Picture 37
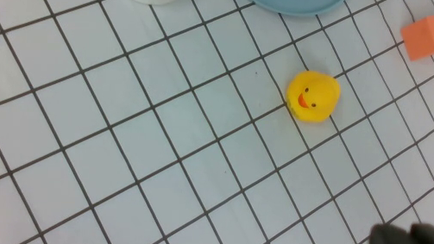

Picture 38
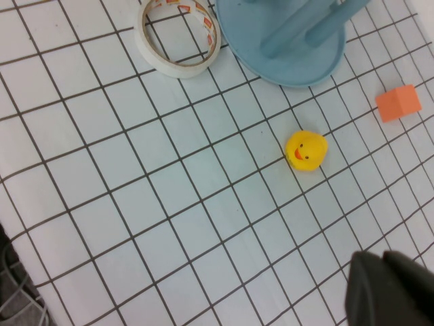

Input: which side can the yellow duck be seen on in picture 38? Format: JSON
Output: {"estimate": "right"}
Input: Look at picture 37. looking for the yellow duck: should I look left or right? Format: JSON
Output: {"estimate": "right"}
